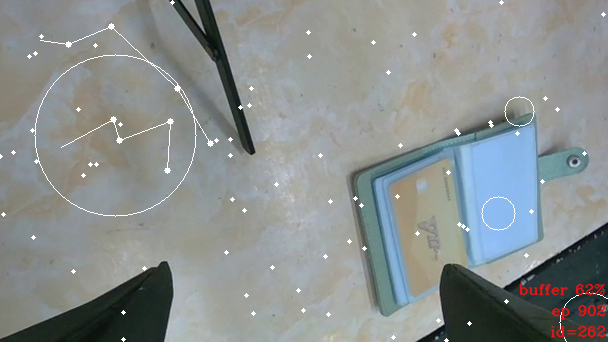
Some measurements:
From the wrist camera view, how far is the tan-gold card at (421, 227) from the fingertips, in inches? 7.1 inches.
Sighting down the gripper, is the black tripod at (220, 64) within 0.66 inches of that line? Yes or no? no
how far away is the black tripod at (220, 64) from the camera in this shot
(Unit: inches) About 8.1 inches.
